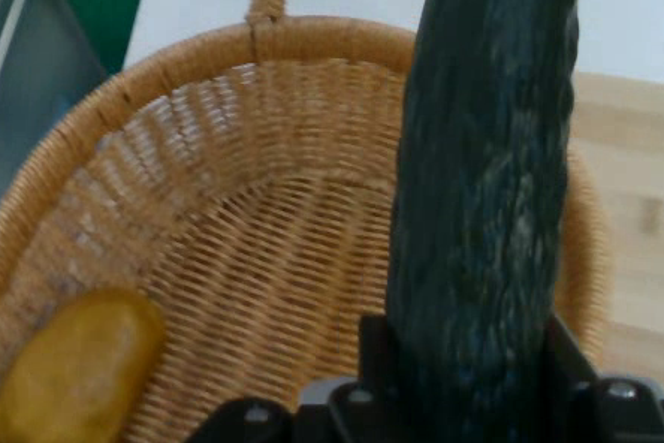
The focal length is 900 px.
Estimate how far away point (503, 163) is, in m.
0.153
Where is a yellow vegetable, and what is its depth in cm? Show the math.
Pixel: (71, 389)
Edge pixels: (17, 357), (127, 412)
Apparent size = √((127 − 17)² + (412 − 357)²) = 123 px
Physical size ≈ 5.2 cm
Depth = focal length × physical size ÷ apparent size = 900 × 5.2 ÷ 123 = 38.0 cm
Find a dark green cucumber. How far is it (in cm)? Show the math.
Pixel: (489, 96)
Edge pixels: (397, 167), (566, 180)
Apparent size = √((566 − 397)² + (180 − 167)²) = 169 px
Physical size ≈ 2.9 cm
Depth = focal length × physical size ÷ apparent size = 900 × 2.9 ÷ 169 = 15.4 cm
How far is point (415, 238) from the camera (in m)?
0.161
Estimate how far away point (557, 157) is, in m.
0.156
